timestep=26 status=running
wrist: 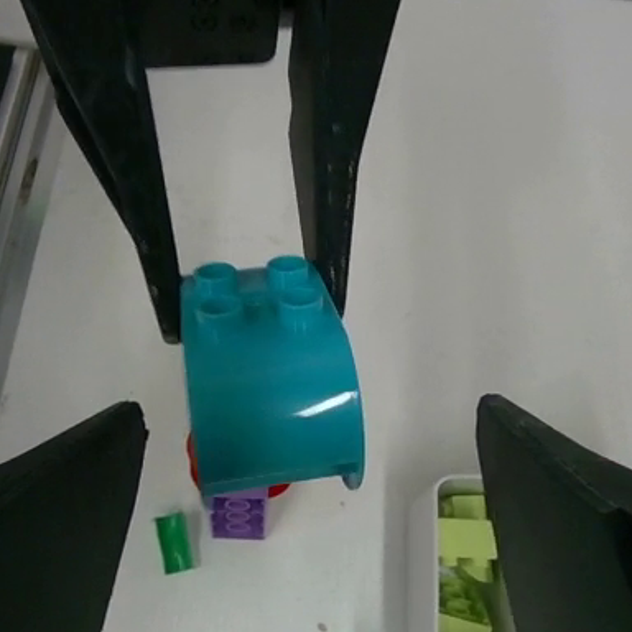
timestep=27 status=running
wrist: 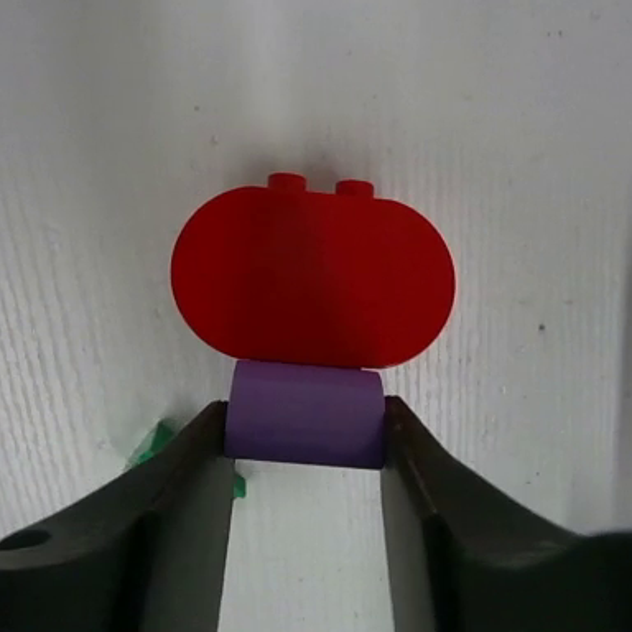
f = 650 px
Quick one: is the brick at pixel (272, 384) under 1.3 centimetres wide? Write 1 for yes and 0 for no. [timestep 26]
0
